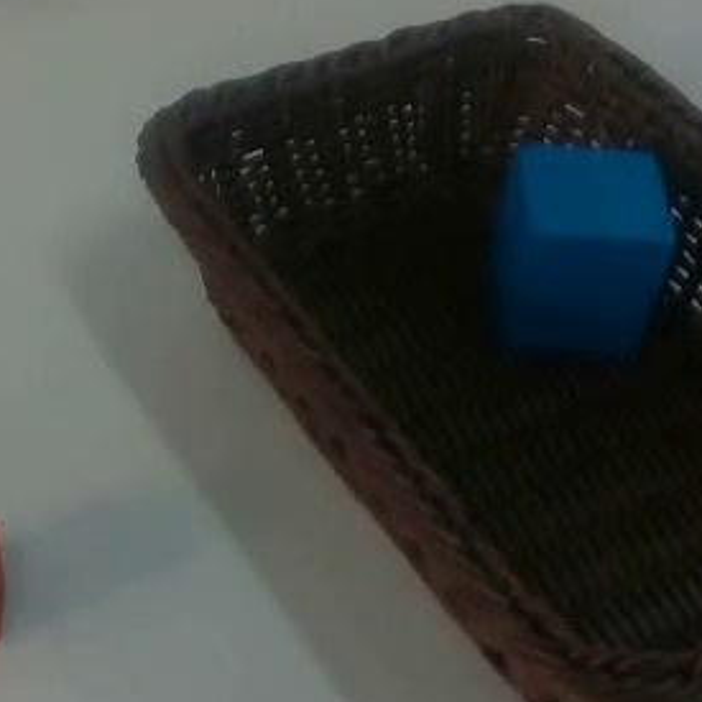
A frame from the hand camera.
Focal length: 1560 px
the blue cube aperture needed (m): 0.061
